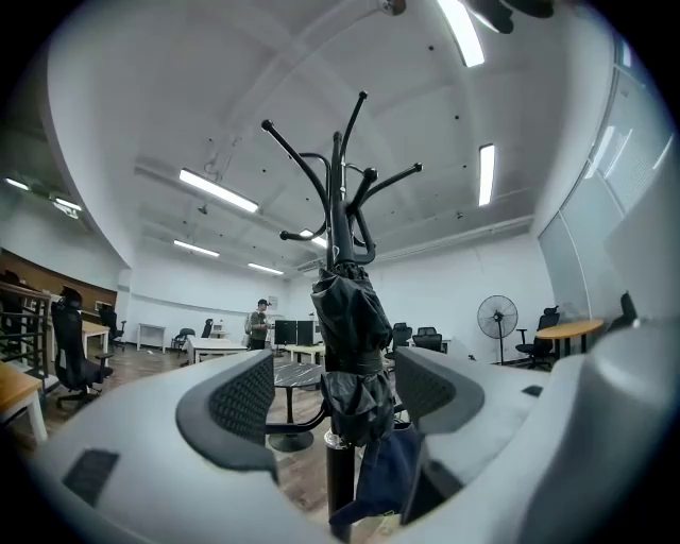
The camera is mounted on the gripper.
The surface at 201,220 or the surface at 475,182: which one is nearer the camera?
The surface at 475,182
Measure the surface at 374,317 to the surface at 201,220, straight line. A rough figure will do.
~5.0 m
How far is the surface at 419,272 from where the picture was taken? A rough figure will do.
~3.7 m
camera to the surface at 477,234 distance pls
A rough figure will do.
~2.9 m
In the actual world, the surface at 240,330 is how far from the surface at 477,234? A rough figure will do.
~7.2 m
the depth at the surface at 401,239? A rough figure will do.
~4.2 m
